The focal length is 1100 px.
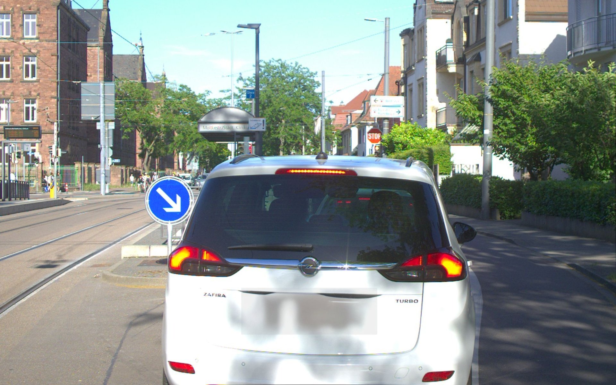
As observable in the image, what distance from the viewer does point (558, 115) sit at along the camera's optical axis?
30266mm

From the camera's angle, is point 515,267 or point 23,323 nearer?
point 23,323

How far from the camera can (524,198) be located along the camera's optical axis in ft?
112

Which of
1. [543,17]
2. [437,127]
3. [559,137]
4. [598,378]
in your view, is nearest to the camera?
[598,378]

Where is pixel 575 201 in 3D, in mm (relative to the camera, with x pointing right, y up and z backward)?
(6572, -300, -26779)

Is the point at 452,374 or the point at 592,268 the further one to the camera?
the point at 592,268

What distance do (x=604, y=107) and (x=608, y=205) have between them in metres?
4.82

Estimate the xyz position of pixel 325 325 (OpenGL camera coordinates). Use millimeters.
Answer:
(107, -731, -5918)

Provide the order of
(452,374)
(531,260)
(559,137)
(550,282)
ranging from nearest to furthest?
(452,374) → (550,282) → (531,260) → (559,137)

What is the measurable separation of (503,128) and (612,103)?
7.64 m

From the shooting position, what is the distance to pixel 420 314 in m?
5.81

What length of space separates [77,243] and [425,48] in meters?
49.7

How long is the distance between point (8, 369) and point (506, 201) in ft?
88.9

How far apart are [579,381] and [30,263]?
12.1 m

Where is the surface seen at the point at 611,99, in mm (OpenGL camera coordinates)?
(7817, 2247, -28069)

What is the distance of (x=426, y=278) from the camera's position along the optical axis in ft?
19.5

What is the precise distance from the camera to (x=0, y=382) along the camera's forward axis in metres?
8.04

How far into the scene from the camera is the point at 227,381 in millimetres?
5833

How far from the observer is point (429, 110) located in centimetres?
7009

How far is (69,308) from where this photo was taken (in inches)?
488

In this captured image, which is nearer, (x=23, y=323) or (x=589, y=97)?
(x=23, y=323)

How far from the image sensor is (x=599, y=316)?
41.3 feet

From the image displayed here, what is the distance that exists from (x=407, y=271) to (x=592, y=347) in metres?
4.93
